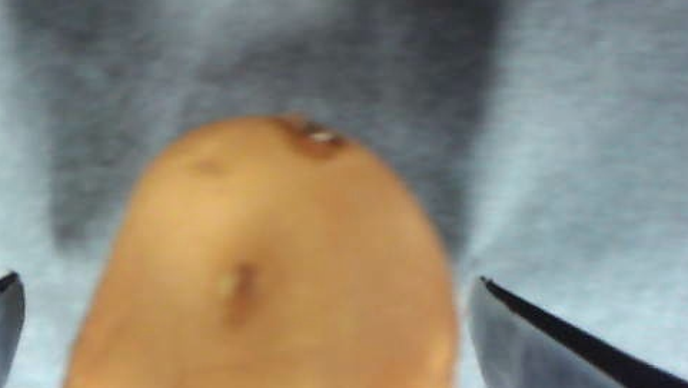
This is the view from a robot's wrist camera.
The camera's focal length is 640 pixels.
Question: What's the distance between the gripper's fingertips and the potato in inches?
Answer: Around 1.4 inches, I'd say.

